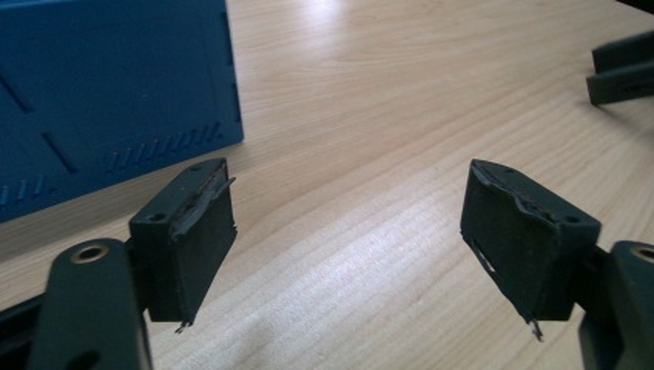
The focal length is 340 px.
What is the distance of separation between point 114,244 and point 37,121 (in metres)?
0.103

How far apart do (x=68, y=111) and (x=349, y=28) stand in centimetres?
24.4

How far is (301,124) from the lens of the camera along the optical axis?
21.8 centimetres

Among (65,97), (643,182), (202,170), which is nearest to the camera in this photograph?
(202,170)

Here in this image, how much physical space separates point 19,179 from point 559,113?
0.332 meters

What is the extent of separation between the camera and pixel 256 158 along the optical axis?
19.5 cm

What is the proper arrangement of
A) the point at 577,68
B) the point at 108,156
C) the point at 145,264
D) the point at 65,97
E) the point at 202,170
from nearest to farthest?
the point at 145,264 < the point at 202,170 < the point at 65,97 < the point at 108,156 < the point at 577,68

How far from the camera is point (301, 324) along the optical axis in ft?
0.449

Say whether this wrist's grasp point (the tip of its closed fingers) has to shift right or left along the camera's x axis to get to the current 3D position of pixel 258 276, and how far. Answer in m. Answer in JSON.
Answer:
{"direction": "left", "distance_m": 0.040}

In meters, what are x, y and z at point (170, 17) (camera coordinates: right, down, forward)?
(-0.064, -0.069, 0.137)

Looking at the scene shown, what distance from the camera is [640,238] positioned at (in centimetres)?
18.1

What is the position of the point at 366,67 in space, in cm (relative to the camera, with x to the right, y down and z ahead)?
(3.2, -9.5, 26.9)

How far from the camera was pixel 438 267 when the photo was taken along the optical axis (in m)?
0.159

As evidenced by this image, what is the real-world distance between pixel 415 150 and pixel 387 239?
7.0cm

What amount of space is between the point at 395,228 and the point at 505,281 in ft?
0.286

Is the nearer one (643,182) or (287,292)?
(287,292)

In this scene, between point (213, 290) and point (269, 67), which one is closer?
point (213, 290)

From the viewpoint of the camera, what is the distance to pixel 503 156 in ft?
0.703

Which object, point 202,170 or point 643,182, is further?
point 643,182

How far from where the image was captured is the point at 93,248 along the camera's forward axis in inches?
2.78

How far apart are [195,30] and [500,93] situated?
0.740 feet

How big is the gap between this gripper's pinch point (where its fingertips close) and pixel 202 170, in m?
0.050

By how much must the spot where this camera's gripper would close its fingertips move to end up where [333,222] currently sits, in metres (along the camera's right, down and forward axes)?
(-0.006, 0.012, 0.057)

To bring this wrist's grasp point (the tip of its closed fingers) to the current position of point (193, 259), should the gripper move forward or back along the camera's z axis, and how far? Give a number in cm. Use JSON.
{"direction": "back", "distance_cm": 3.5}

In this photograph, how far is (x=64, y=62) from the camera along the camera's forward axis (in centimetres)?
12.7

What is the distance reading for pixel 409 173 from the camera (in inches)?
7.79

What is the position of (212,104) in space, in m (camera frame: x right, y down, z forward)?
(-0.060, -0.042, 0.174)
